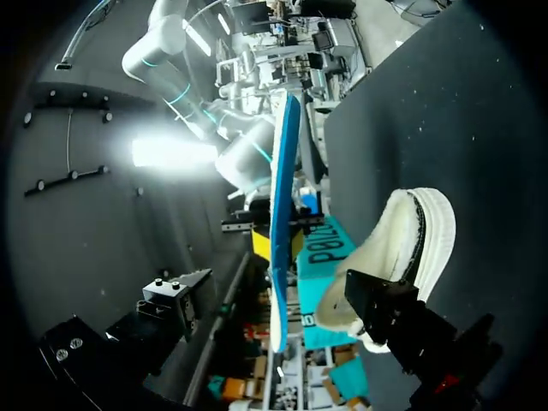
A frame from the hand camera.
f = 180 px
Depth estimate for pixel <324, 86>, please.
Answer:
237.6 centimetres
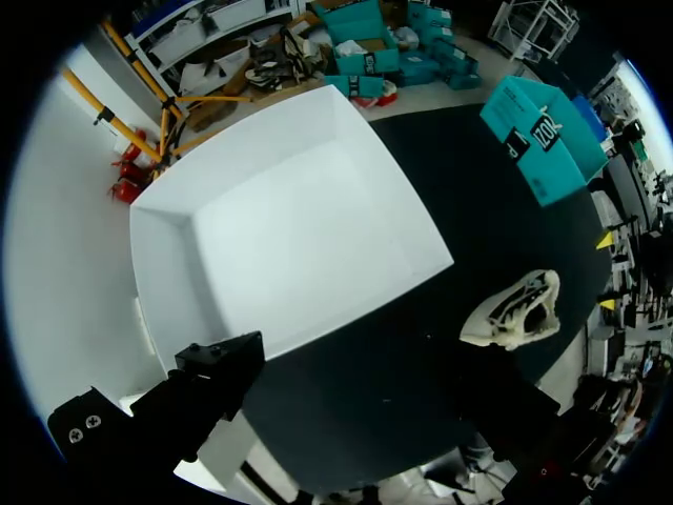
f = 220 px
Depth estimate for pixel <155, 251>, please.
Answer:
27.7 centimetres
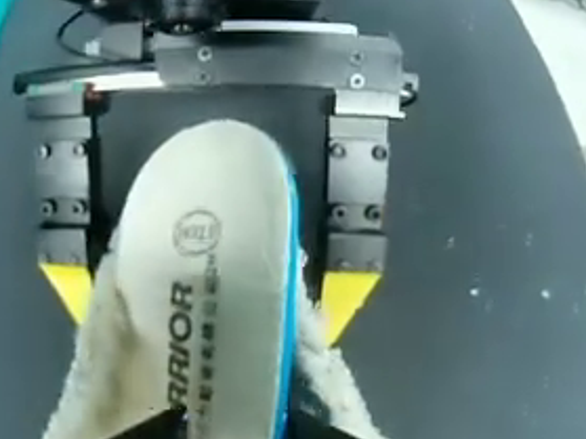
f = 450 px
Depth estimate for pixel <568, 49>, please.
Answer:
139.2 centimetres
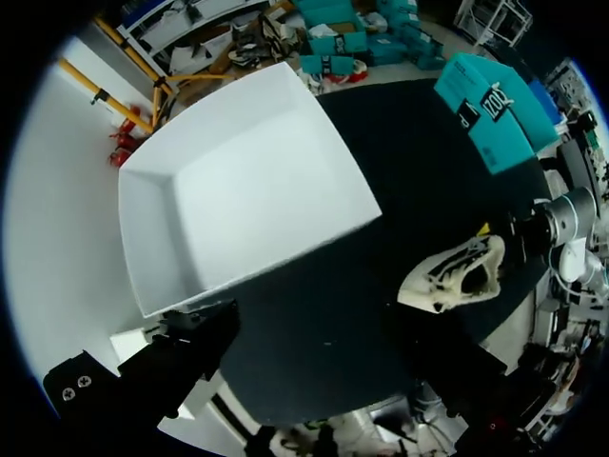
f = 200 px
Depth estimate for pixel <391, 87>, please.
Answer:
36.9 centimetres
